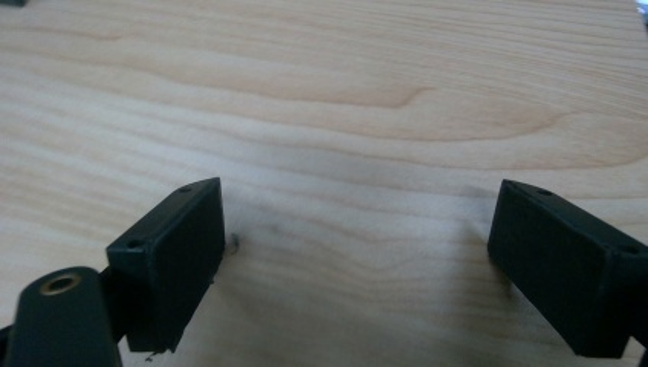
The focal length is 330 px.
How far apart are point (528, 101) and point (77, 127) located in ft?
0.564

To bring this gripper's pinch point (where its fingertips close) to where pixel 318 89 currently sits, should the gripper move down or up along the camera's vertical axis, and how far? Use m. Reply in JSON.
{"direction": "up", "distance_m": 0.044}

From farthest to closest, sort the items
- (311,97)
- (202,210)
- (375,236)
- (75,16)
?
(75,16) > (311,97) > (375,236) > (202,210)

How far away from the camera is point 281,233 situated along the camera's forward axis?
0.341 ft

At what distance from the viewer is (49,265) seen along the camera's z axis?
0.100m

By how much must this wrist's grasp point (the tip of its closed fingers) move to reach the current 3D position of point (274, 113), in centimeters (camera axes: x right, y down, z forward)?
(-2.7, -3.3, 1.3)

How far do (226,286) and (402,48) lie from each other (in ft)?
0.384

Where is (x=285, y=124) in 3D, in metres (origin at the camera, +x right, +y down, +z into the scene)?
(-0.014, -0.022, 0.123)

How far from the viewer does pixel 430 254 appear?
0.329 feet

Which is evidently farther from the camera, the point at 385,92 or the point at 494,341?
the point at 385,92

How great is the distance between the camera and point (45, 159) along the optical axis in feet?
0.384

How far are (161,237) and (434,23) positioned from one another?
14.4 cm

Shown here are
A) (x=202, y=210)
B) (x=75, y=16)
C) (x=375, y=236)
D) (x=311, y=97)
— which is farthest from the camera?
(x=75, y=16)

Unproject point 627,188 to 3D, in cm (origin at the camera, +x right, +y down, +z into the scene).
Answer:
(10.2, 0.2, 11.0)

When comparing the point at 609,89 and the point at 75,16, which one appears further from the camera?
the point at 75,16

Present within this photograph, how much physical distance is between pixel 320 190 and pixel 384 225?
0.024 m

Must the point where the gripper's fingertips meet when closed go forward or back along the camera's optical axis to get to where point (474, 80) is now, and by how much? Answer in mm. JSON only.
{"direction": "forward", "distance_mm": 21}

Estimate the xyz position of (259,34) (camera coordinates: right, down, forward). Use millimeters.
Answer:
(-29, -66, 147)

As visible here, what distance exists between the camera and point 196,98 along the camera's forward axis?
13.0cm

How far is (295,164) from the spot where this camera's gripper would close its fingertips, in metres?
0.023

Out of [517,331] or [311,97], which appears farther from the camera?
[311,97]

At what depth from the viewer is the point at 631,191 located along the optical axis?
0.110m

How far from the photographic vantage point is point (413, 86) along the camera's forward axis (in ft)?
0.433

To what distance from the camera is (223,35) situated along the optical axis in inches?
5.77

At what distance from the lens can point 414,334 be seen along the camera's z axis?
90 millimetres

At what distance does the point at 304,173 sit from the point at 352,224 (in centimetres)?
2.4
